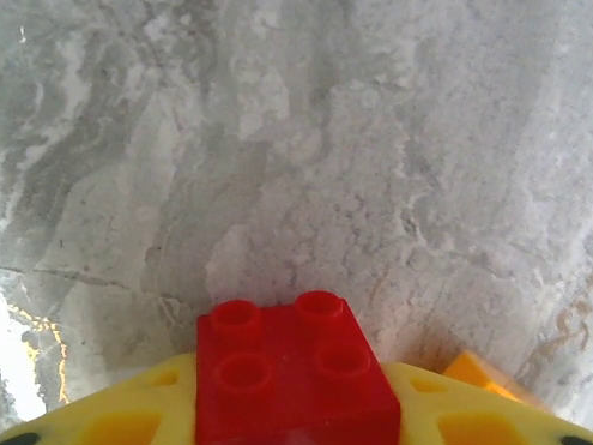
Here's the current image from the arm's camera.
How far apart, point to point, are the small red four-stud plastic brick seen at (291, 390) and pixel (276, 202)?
~3.6 centimetres

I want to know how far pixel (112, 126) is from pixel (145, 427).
~4.8 centimetres

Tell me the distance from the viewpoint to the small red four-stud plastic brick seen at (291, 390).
~7.4 centimetres

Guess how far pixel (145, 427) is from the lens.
~7.0 centimetres

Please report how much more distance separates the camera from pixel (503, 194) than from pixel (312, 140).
~2.0 centimetres

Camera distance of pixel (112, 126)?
~7.8 centimetres

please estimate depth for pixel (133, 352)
~9.6 centimetres

